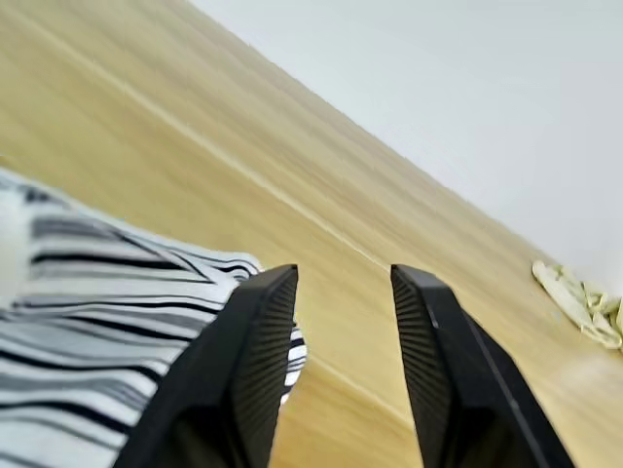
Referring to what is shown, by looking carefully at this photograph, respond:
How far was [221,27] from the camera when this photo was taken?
1.636 ft

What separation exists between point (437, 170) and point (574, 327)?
0.345 m

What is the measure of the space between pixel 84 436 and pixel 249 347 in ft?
0.295

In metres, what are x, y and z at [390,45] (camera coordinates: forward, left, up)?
(0.486, -0.127, 0.337)

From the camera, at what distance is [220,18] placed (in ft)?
1.685

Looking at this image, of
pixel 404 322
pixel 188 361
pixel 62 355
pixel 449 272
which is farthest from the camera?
pixel 449 272

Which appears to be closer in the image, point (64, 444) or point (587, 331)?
point (64, 444)

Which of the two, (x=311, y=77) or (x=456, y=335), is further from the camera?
(x=311, y=77)

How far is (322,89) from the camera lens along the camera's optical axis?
0.541 metres

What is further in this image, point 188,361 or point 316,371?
point 316,371

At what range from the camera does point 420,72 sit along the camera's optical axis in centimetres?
49.9

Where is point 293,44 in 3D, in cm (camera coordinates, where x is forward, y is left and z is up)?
(51.3, 3.5, 35.7)

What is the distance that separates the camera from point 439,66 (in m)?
0.491

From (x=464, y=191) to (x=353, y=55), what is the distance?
0.326m

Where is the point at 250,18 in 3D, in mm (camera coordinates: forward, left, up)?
(505, 107, 397)

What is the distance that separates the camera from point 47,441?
0.095 metres

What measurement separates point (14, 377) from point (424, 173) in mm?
610

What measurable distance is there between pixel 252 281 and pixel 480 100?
0.583 m

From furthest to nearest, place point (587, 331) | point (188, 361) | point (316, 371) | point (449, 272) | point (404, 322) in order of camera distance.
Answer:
point (587, 331) > point (449, 272) > point (316, 371) > point (404, 322) > point (188, 361)

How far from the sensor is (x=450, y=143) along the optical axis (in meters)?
0.547

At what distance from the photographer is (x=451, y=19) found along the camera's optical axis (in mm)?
456

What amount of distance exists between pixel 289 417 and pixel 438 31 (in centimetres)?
57.3

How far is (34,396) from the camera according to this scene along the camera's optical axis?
10.1 centimetres
